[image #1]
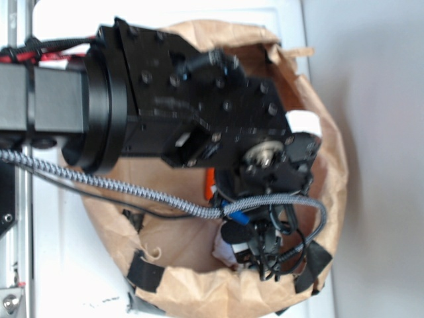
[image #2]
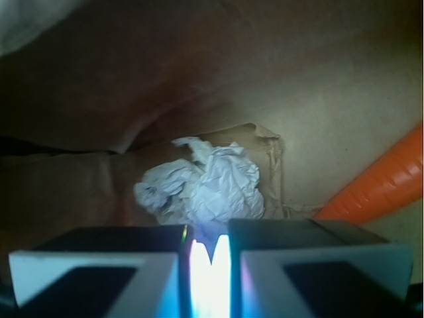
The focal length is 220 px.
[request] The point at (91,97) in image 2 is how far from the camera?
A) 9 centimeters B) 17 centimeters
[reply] A
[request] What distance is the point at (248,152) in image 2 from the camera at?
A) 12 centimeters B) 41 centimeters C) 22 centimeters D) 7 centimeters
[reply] A
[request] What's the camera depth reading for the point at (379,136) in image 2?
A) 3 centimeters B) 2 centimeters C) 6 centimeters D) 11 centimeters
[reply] D
